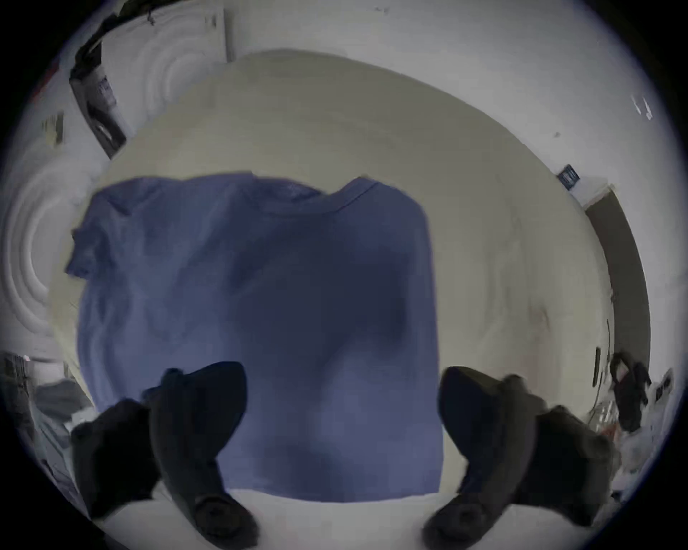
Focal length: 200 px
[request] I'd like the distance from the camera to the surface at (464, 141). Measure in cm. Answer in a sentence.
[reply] In camera coordinates, the surface at (464, 141) has a depth of 34.4 cm.
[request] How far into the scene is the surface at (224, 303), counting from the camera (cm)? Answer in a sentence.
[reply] In camera coordinates, the surface at (224, 303) has a depth of 16.0 cm.
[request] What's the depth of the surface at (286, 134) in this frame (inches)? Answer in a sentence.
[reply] The distance between the lens and the surface at (286, 134) is 9.5 in.
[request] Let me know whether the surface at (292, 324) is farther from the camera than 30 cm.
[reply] No.
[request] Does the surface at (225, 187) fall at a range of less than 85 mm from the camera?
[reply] No.
